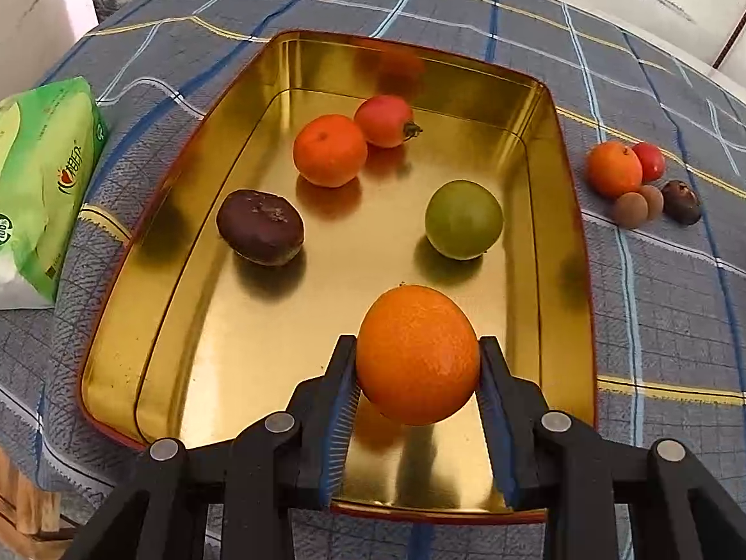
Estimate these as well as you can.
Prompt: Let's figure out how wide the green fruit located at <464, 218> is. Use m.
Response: 0.038m.

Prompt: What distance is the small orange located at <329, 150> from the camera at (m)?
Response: 0.189m.

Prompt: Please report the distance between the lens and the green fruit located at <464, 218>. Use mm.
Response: 177mm.

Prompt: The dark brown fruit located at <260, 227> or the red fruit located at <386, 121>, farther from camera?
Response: The red fruit.

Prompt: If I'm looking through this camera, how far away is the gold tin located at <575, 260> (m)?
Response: 0.161m.

